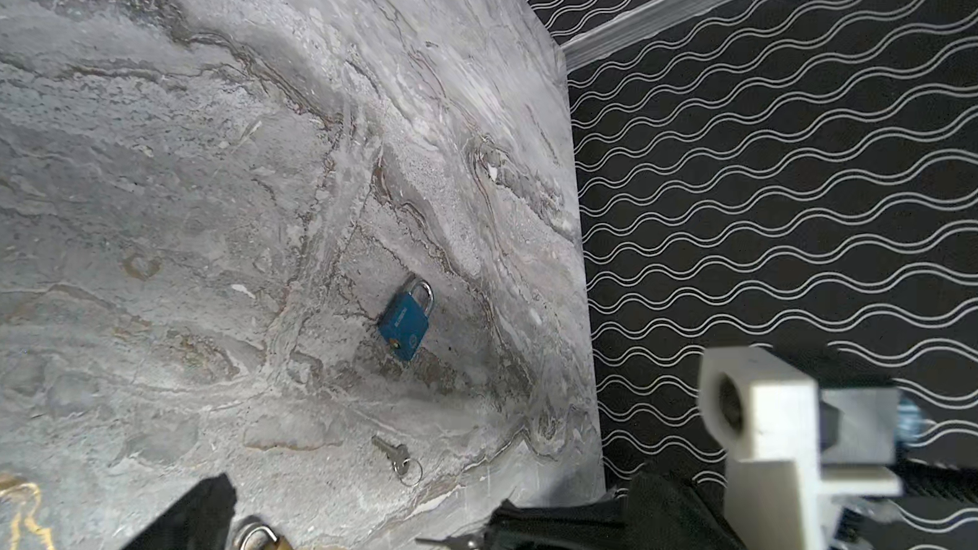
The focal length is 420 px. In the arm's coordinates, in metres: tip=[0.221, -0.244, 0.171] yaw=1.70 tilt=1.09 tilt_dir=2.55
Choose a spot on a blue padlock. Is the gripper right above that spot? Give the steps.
Blue padlock: at (406, 319)
Spot straight below the gripper: (147, 441)
Error right in the image ≈ 0.158 m
Error up in the image ≈ 0.066 m
Image right, in the arm's axes = (cos(yaw), sin(yaw)) = (cos(1.70), sin(1.70)) = (-0.129, 0.992)
Image up, in the arm's axes = (-sin(yaw), cos(yaw)) = (-0.992, -0.129)
Move = error right × image right + error up × image up = 0.158 × (-0.129, 0.992) + 0.066 × (-0.992, -0.129) = (-0.086, 0.148) m
Target = tip + move = (0.221, -0.244) + (-0.086, 0.148) = (0.135, -0.096) m
Distance to move = √((-0.086)² + 0.148²) = 0.171 m
Lined up (within 0.02 m)? 0.171 ≥ 0.02, so no
